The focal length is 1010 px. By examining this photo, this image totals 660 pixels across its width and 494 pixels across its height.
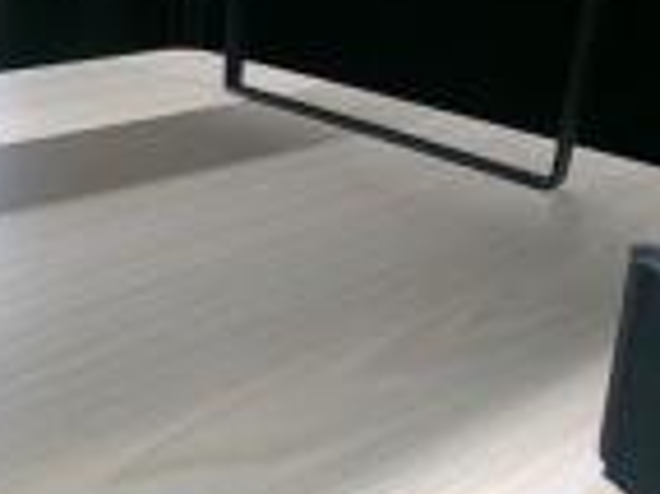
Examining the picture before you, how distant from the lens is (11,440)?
241 millimetres

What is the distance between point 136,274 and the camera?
34.5 centimetres

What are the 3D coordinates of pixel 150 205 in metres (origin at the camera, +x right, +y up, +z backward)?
(-0.076, 0.017, -0.414)

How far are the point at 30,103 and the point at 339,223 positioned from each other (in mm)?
225

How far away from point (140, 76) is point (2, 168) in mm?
218

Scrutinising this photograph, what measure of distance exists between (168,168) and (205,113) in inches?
4.40

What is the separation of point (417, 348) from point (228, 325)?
0.06 metres

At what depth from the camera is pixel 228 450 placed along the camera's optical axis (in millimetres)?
251

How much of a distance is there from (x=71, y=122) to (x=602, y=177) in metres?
0.27

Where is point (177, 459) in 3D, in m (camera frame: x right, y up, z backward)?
(-0.038, -0.052, -0.245)

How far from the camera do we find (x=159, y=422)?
0.26m

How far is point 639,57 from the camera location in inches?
38.82

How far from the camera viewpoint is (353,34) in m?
1.23

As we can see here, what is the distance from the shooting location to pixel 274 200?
435mm

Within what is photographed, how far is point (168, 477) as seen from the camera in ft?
0.77

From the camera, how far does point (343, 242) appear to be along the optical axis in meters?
0.40

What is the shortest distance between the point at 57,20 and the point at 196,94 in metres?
1.06

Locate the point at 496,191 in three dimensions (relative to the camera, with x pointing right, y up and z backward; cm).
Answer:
(7.3, 2.6, -48.2)
